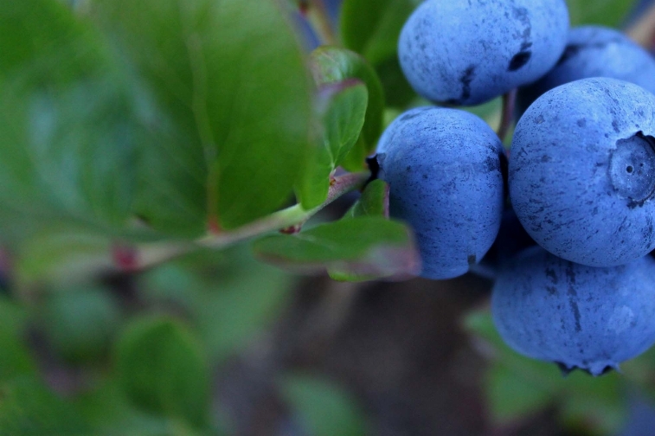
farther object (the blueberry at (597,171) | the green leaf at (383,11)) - The green leaf.
